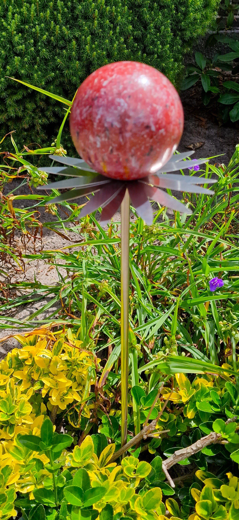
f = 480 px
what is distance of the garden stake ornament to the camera Maybe 47.0 cm.
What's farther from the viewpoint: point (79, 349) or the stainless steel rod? I think point (79, 349).
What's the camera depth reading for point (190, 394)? 82.7 cm from the camera.
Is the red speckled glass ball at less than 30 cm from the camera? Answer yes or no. no
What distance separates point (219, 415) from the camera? Somewhere near 81.3 cm.
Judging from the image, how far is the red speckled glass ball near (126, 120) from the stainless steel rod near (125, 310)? Close to 25.8 cm.
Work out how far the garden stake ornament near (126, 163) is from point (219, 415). Best guess: 52.6 cm.
